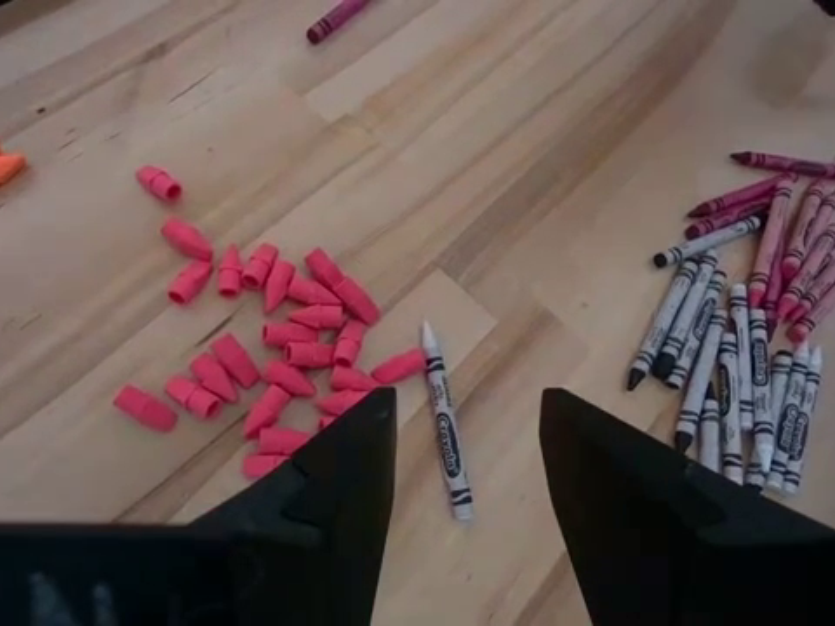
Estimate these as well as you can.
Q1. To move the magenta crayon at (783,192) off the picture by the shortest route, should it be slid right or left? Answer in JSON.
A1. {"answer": "right"}

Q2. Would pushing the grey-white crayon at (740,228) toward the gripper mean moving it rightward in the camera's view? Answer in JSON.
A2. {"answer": "no"}

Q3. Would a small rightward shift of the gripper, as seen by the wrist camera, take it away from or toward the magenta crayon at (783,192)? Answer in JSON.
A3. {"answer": "toward"}

